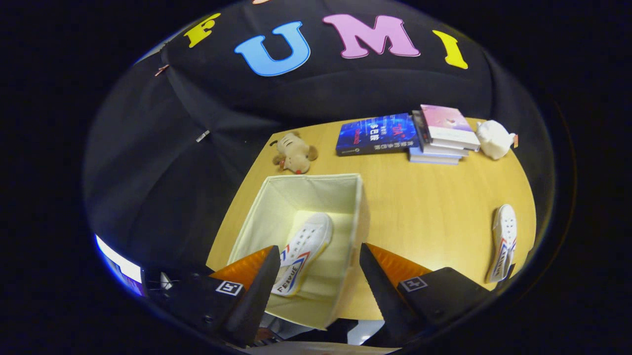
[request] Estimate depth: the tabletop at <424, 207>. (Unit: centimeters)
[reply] The tabletop at <424, 207> sits about 31.9 cm away.
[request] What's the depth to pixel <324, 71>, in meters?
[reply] It's roughly 0.512 m from the lens.
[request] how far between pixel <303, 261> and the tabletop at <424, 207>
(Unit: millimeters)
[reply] About 307 mm apart.
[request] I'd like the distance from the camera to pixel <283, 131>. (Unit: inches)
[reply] About 34.1 in.
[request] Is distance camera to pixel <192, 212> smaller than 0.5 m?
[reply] Nope.
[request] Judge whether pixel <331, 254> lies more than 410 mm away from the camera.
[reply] Nope.
